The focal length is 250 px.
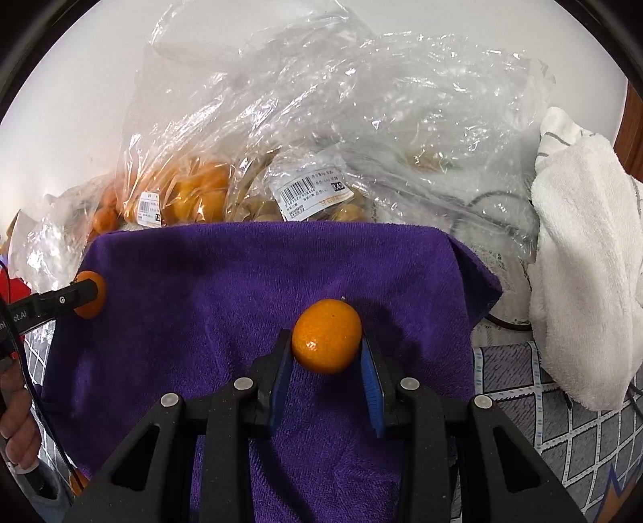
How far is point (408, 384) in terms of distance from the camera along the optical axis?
0.244ft

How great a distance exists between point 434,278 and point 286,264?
0.281ft

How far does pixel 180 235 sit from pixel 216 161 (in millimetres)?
99

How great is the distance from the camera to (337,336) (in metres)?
0.10

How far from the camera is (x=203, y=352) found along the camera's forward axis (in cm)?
13.9

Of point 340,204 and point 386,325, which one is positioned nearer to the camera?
point 386,325

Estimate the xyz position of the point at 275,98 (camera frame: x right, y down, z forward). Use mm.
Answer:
(-45, -154, 175)

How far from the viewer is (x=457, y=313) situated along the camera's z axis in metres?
0.10

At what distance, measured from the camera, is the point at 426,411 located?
6.1 centimetres

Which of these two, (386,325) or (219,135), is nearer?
(386,325)

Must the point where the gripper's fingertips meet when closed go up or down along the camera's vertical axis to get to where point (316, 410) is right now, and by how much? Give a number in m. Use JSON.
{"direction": "down", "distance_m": 0.034}

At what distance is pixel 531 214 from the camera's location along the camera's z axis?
0.15 m

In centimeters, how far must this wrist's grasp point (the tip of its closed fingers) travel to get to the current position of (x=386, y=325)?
3.3

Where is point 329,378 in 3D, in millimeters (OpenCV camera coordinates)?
(2, 55, 123)

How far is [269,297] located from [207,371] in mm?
62

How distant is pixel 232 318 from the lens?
14.9 cm

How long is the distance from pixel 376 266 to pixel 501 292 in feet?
0.26

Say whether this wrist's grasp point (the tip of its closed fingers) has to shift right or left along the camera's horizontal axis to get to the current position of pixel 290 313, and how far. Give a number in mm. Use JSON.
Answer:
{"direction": "left", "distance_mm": 22}

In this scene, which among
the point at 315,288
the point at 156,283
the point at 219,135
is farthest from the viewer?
the point at 219,135

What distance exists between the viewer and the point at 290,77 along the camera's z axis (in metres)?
0.16

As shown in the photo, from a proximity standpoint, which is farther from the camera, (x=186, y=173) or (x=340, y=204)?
(x=186, y=173)

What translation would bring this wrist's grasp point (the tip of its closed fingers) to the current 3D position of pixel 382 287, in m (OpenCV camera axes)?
(0.030, -0.029, 0.006)

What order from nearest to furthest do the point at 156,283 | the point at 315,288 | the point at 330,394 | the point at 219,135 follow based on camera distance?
1. the point at 330,394
2. the point at 315,288
3. the point at 156,283
4. the point at 219,135

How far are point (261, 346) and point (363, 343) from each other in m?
0.06

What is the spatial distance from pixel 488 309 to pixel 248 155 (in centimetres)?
22.1

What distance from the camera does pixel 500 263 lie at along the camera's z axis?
151mm

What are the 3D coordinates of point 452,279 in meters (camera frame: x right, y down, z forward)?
(0.063, 0.003, 0.113)
